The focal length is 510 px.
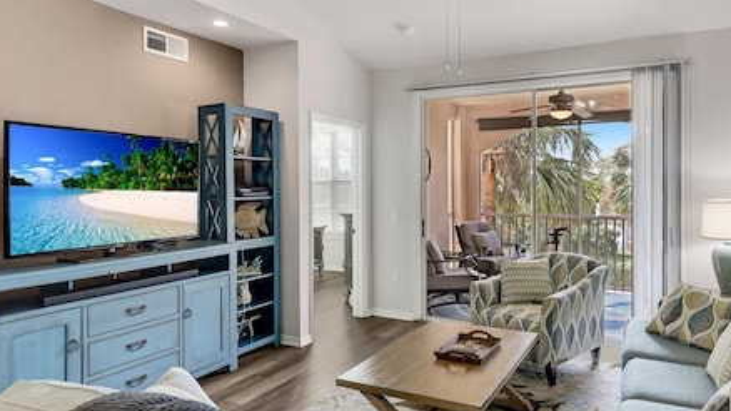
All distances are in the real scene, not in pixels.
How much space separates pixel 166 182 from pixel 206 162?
42 centimetres

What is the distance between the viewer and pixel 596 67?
417 centimetres

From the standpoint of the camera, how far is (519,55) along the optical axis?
4.57 meters

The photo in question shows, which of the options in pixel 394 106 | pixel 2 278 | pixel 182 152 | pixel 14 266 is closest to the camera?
pixel 2 278

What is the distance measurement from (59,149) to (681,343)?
3691 millimetres

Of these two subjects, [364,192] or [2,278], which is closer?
[2,278]

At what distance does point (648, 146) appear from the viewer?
395 cm

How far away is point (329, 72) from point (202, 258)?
6.74 feet

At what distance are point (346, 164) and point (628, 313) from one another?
14.9 ft

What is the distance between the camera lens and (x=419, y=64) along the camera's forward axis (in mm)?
5061

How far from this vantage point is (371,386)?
2356 mm

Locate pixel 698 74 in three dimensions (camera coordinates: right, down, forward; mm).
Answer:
(2660, -1046, 3800)

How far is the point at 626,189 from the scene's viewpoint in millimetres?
4318

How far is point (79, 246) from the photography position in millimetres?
3212

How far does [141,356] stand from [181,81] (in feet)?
6.92

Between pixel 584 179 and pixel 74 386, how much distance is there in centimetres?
437

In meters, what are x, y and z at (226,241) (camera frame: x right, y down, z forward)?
(-1.03, 0.27, 3.97)

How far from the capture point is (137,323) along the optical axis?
3289mm

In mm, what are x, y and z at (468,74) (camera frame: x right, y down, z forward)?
(1002, -1269, 4817)

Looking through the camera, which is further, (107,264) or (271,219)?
(271,219)

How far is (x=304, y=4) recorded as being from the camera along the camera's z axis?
428 centimetres

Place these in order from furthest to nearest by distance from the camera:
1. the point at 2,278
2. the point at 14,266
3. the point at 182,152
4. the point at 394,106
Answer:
the point at 394,106
the point at 182,152
the point at 14,266
the point at 2,278

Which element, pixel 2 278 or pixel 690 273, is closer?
pixel 2 278
